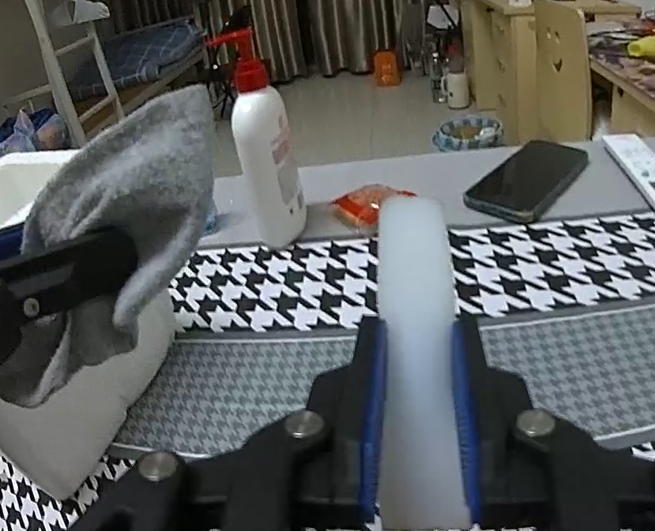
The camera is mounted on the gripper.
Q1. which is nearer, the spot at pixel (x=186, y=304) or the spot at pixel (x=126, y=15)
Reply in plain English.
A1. Between the spot at pixel (x=186, y=304) and the spot at pixel (x=126, y=15), the one closer to the camera is the spot at pixel (x=186, y=304).

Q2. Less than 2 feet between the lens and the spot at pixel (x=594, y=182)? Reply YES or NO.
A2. YES

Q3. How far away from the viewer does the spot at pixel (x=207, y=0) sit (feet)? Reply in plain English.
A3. The image puts the spot at pixel (x=207, y=0) at a depth of 10.9 feet.

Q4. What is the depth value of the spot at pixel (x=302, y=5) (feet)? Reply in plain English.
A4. The distance between the lens and the spot at pixel (x=302, y=5) is 11.7 feet.

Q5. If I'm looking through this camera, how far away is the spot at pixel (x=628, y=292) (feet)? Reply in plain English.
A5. Measured from the camera, the spot at pixel (x=628, y=292) is 1.0 feet away.

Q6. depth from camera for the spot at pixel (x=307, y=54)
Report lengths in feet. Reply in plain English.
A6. The distance from the camera to the spot at pixel (x=307, y=54) is 12.6 feet.

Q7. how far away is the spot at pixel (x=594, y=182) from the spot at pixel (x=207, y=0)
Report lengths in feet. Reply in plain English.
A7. The spot at pixel (x=594, y=182) lies at a distance from the spot at pixel (x=207, y=0) of about 12.1 feet.

